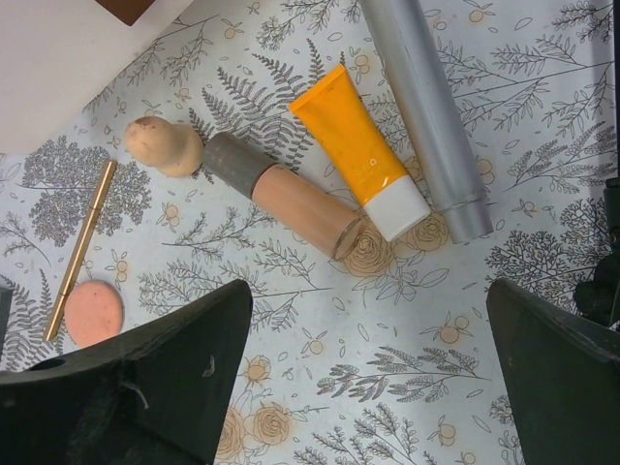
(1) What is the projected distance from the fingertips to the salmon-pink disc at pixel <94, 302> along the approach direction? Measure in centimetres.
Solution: 8.4 centimetres
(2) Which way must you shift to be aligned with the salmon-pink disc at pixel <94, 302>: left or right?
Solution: left
